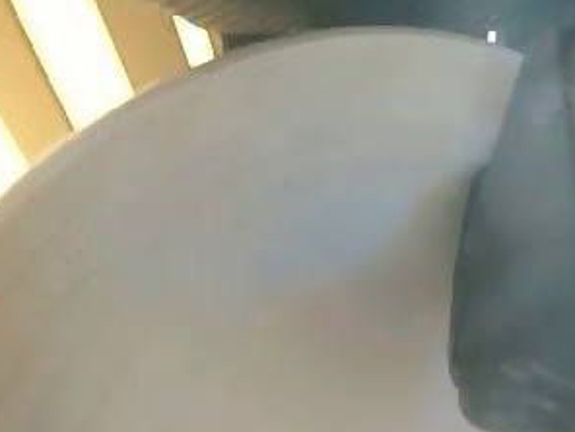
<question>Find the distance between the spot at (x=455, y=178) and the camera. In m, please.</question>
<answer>approximately 0.102 m</answer>
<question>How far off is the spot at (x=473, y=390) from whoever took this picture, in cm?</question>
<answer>approximately 9.7 cm</answer>
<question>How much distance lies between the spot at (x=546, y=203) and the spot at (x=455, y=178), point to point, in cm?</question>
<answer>approximately 3.2 cm</answer>
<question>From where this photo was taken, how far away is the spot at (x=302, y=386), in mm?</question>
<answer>approximately 115 mm</answer>
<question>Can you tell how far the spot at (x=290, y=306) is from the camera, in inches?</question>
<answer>approximately 4.3 in</answer>
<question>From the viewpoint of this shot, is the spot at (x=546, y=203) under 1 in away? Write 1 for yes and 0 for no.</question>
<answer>0</answer>
